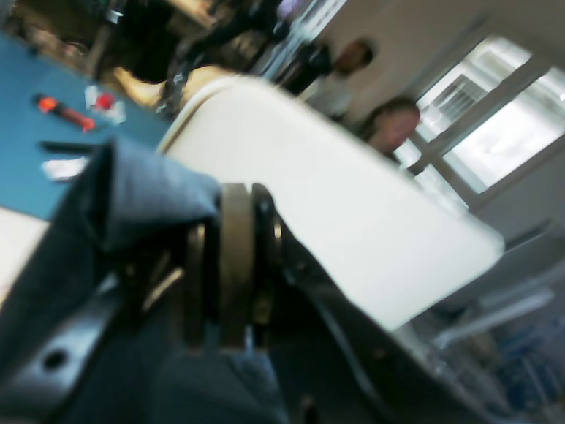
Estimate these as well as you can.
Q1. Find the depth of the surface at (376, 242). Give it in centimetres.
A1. 71.1 centimetres.

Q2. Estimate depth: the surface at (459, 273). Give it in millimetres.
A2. 846 millimetres.

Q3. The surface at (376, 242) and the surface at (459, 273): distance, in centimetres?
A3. 24.7 centimetres.

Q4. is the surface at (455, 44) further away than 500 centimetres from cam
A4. Nope.

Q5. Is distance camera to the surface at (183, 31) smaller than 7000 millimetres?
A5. Yep.

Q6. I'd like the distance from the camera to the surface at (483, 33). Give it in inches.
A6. 111.7 inches.

